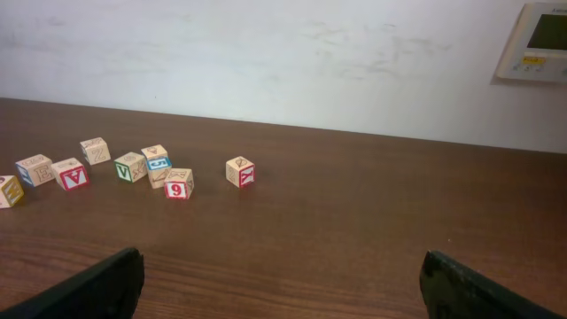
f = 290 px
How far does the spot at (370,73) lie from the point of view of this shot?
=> 565 mm, roughly.
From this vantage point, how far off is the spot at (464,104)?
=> Its depth is about 575 mm.
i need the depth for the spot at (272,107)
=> I'd say 625 mm.
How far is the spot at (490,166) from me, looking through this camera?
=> The camera is 533 mm from the spot at (490,166).
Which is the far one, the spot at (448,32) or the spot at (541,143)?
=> That would be the spot at (541,143).
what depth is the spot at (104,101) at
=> Approximately 663 mm.
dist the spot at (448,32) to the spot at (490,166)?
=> Straight line: 258 mm.
